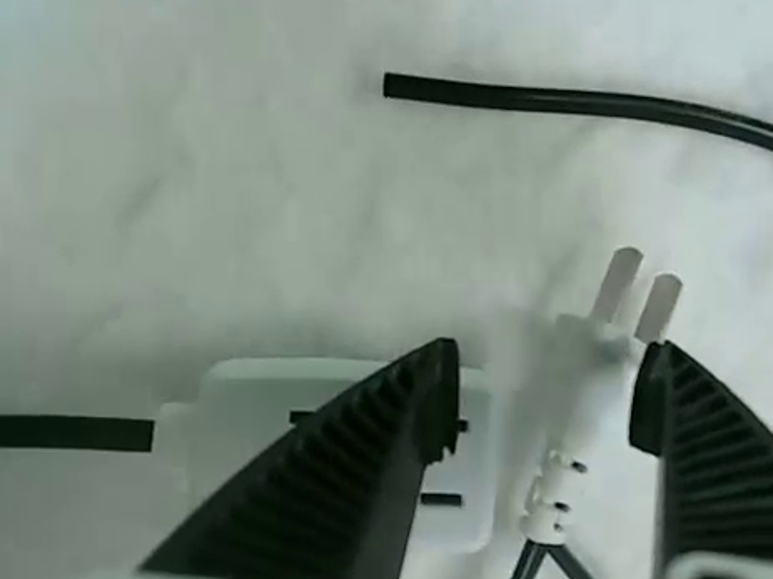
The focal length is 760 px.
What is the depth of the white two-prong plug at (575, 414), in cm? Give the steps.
True span ≈ 6.1 cm
Edge pixels: (527, 536), (640, 252)
Span in the image = √((640 − 527)² + (536 − 252)²) = 306 px
Distance from the camera = focal length × true span ÷ span in the image = 760 × 6.1 ÷ 306 = 15.2 cm
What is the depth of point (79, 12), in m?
0.146
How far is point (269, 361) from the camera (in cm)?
14.7
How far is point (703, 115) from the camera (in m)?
0.156
